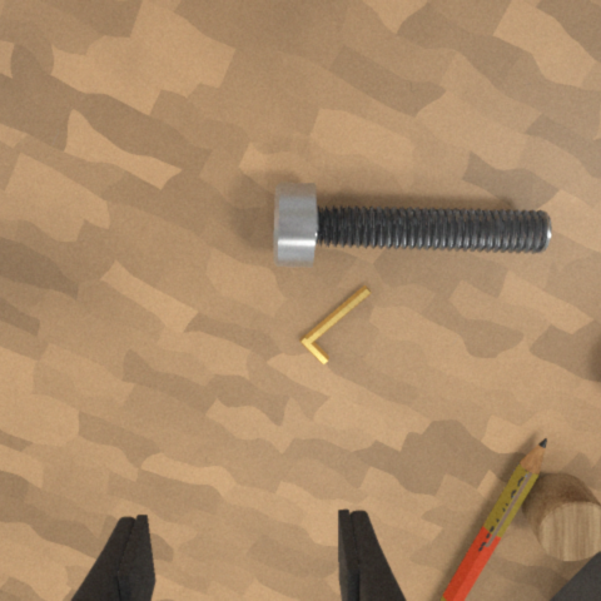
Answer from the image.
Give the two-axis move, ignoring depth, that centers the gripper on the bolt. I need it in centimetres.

Right by 4.9 centimeters, up by 4.7 centimeters

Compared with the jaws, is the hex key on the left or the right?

Right

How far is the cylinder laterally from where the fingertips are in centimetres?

Right by 12.7 centimeters

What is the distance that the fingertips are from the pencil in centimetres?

About 17.9 centimeters

